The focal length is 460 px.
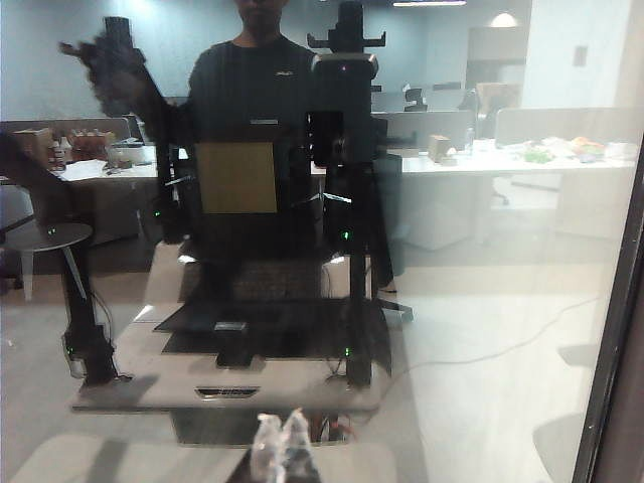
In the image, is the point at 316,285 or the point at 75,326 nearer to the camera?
the point at 75,326

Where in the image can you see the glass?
(483, 302)

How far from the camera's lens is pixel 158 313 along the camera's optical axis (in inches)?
54.09

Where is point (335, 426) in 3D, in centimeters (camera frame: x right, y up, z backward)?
(1.7, -40.0, -98.6)

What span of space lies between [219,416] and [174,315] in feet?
1.329

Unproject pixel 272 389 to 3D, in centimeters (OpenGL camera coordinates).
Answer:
(-12.8, -34.4, -105.2)

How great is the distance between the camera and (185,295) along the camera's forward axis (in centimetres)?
141.2

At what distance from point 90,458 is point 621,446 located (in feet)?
3.096

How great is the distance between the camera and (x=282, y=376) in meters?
1.092

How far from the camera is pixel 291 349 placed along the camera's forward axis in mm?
1181

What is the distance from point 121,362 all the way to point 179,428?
28.3 centimetres

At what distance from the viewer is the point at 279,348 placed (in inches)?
46.42

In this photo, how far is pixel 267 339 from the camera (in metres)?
1.173

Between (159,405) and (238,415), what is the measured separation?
0.181 metres

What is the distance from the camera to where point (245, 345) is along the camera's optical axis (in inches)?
45.75

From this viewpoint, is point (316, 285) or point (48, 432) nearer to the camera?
point (48, 432)

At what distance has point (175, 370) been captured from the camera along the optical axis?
3.691ft
